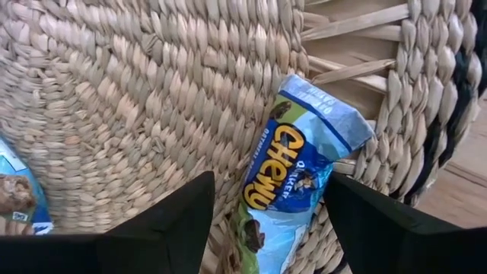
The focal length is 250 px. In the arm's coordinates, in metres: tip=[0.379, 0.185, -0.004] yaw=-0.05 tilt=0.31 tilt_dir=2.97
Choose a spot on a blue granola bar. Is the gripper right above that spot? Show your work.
Blue granola bar: pixel (293, 179)
Going straight down, the gripper lands at: (268, 180)
Offset right in the image: about 0.012 m
Offset up in the image: about 0.009 m
Image right, in the arm's axes = (cos(yaw), sin(yaw)) = (cos(-0.05), sin(-0.05)) = (0.999, -0.050)
Image up, in the arm's axes = (-sin(yaw), cos(yaw)) = (0.050, 0.999)
Move = offset right * image right + offset up * image up = 0.012 * (0.999, -0.050) + 0.009 * (0.050, 0.999) = (0.012, 0.008) m
Goal = tip + move = (0.379, 0.185) + (0.012, 0.008) = (0.391, 0.193) m
Distance to move = sqrt(0.012^2 + 0.008^2) = 0.014 m
Lined up (within 0.02 m)? 0.014 < 0.02, so yes
